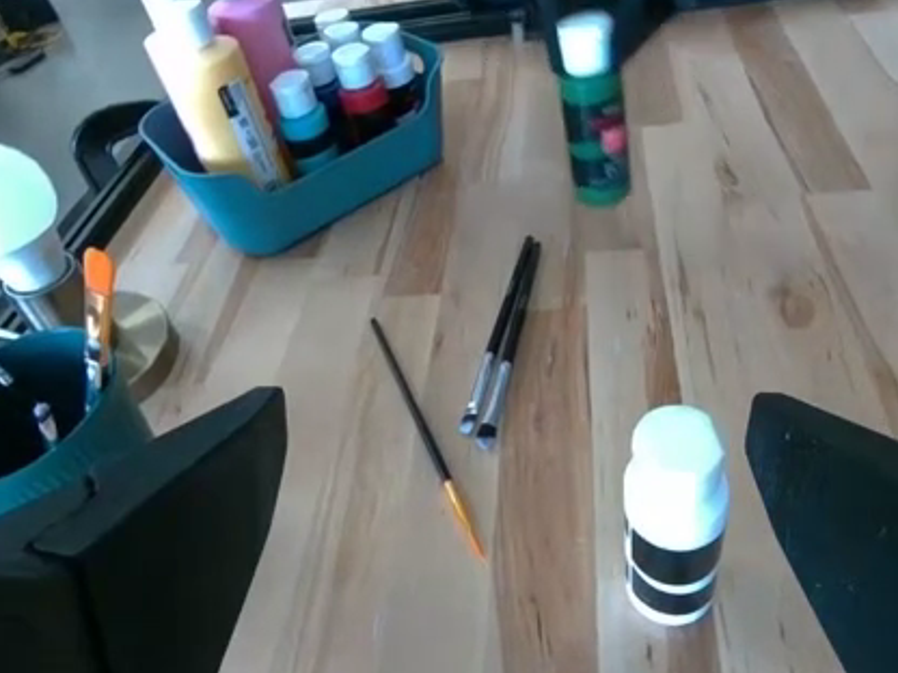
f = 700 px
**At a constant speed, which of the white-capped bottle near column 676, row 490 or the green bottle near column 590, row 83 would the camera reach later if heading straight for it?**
The green bottle.

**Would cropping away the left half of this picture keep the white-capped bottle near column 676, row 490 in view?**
Yes.

